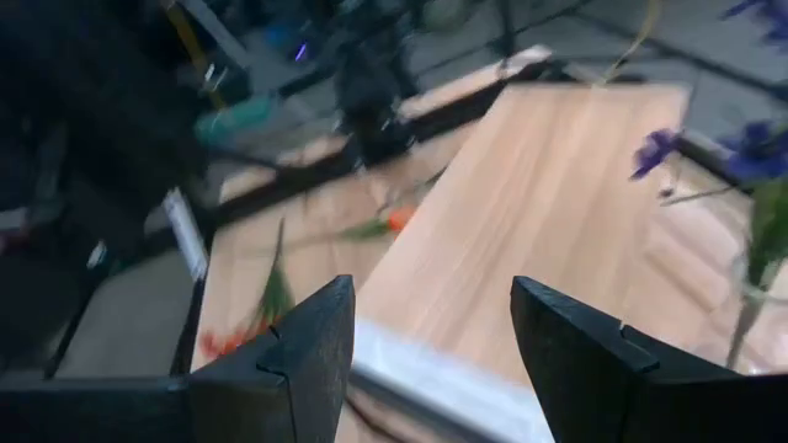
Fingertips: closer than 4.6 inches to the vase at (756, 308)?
No

